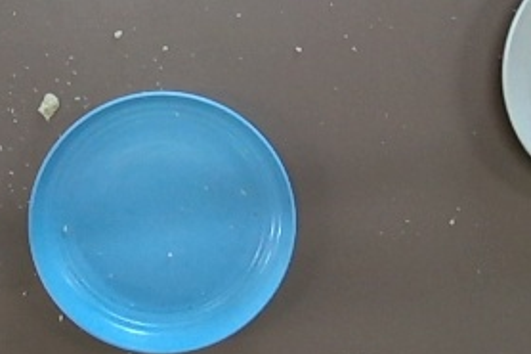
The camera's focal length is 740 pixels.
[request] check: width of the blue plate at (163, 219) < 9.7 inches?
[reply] Yes.
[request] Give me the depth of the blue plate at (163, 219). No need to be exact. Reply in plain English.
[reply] About 22 inches from the camera.
